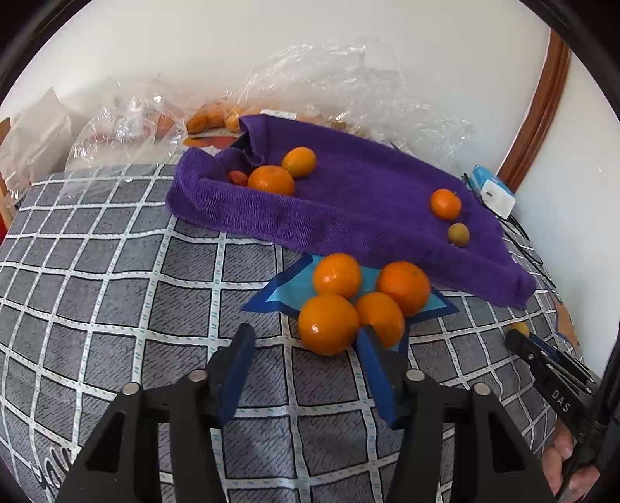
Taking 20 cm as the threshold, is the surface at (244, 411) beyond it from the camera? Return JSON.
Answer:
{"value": false}
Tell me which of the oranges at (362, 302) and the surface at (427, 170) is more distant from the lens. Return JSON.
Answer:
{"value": "surface at (427, 170)"}
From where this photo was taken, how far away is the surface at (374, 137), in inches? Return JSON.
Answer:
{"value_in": 12.4}
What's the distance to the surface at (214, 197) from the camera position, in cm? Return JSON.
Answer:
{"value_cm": 15.1}
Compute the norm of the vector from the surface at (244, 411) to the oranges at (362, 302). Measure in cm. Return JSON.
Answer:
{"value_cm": 8.9}
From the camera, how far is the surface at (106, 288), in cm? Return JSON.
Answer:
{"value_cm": 11.7}
